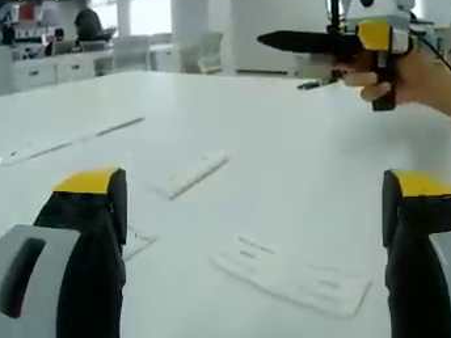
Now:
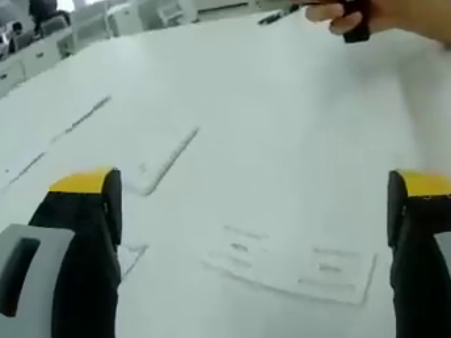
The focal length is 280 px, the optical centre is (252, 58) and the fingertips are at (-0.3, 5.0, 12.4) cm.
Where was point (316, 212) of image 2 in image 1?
[324, 238]
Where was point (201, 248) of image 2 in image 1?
[212, 249]
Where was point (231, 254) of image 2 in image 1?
[240, 259]
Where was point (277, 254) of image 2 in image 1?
[282, 266]
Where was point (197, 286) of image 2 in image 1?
[203, 282]
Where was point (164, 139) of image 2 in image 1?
[194, 160]
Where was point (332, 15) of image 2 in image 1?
[365, 82]
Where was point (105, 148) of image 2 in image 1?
[133, 156]
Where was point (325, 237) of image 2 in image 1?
[327, 257]
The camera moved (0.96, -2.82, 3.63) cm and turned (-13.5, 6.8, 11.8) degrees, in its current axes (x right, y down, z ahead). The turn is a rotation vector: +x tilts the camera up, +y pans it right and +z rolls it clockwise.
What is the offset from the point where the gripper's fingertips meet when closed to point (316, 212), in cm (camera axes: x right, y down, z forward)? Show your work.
Match in image 1: (324, 238)
Lens distortion: too large to triangulate
Estimated depth ~ 17.2 cm
Right of the camera ~ 4.5 cm
Down from the camera ~ 10.9 cm
Offset = (right, down, depth) - fingertips = (4.5, 10.9, 17.2) - (-0.3, 5.0, 12.4) = (4.8, 5.9, 4.8) cm
Is that point where the fingertips would close? no
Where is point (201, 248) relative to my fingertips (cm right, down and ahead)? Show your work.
Match in image 1: (212, 249)
Lens distortion: large, but it has little effect on this depth
Without the rotation = (212, 249) rotated by (13.5, -6.8, -11.8) degrees = (214, 173)
Disparity in y = 173 - 248 = -75 px
Pixels from centre = 173 - 58 = 115 px
Depth = (focal length * move down - pixels from centre * move ahead) / disparity = (280 * (-2.82) - 115 * 3.63) / (-75) = (-789.6 - 417.45) / (-75) = -1207.05 / (-75) = 16.1 cm
Right of the camera ~ -3.6 cm
Down from the camera ~ 13.4 cm
Offset = (right, down, depth) - fingertips = (-3.6, 13.4, 16.1) - (-0.3, 5.0, 12.4) = (-3.3, 8.4, 3.7) cm
Is that point where the fingertips would close? no
